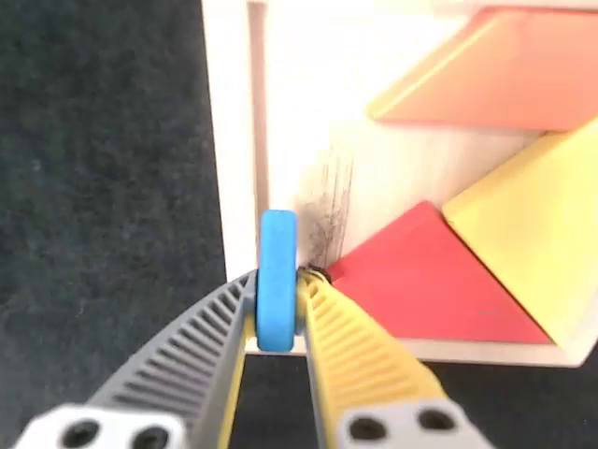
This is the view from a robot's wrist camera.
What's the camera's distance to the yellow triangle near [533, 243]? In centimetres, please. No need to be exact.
The camera is 12 centimetres from the yellow triangle near [533, 243].
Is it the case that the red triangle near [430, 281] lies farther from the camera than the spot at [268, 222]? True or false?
True.
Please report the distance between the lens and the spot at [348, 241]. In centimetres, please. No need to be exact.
Estimated at 13 centimetres.
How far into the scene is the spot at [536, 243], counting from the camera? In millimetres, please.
It's roughly 119 millimetres from the lens.
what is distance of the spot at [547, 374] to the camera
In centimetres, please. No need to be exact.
The camera is 15 centimetres from the spot at [547, 374].
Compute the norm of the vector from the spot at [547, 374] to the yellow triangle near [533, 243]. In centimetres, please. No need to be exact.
About 6 centimetres apart.
